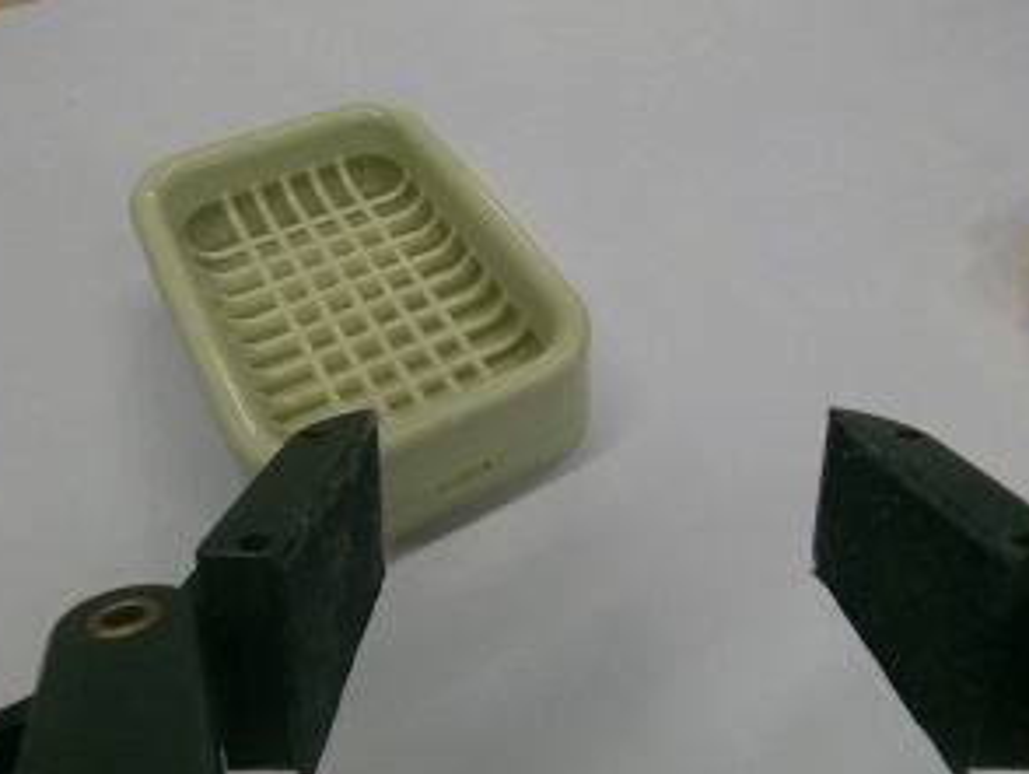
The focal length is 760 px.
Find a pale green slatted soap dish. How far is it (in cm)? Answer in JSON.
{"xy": [365, 292], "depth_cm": 20.5}
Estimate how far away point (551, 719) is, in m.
0.153
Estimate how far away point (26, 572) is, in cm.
17.0
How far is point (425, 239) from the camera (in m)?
0.215
